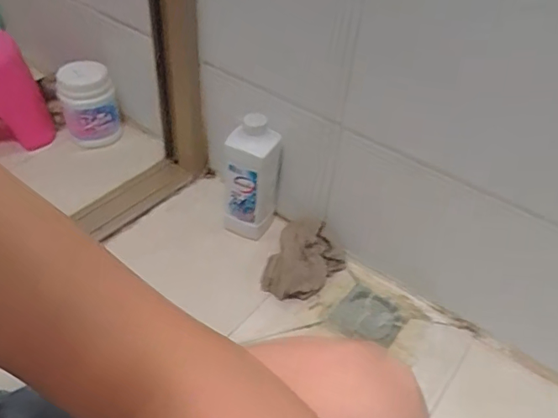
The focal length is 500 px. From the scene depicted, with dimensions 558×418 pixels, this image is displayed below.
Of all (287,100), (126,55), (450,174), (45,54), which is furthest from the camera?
(45,54)

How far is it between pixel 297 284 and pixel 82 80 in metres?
0.538

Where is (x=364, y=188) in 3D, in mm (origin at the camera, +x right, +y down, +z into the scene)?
(137, -33, 808)

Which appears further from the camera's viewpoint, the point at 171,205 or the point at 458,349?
the point at 171,205

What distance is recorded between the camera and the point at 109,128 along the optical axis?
1.012 m

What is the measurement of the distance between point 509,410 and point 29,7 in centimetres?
113.4

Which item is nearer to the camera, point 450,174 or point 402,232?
point 450,174

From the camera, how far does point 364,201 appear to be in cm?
83.4

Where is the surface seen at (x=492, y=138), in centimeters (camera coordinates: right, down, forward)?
(22.4, -7.5, 52.9)

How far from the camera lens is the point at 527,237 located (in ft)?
2.140

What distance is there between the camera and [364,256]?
923 mm

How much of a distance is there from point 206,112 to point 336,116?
291 mm

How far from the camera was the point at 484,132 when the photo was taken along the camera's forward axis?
0.526 metres

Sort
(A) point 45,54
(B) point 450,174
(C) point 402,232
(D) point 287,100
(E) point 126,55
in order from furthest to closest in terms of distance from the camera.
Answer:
(A) point 45,54
(E) point 126,55
(C) point 402,232
(D) point 287,100
(B) point 450,174

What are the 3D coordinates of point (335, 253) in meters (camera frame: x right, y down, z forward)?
(0.097, 0.077, 0.854)

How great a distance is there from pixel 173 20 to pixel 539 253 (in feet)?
2.091

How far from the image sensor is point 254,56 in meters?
0.703

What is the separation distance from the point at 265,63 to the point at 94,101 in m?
0.409

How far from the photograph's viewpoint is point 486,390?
2.333 ft

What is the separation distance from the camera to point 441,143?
610 mm

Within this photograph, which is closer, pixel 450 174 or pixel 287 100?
pixel 450 174

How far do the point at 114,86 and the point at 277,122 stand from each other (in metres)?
0.402

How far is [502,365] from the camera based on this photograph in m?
0.747
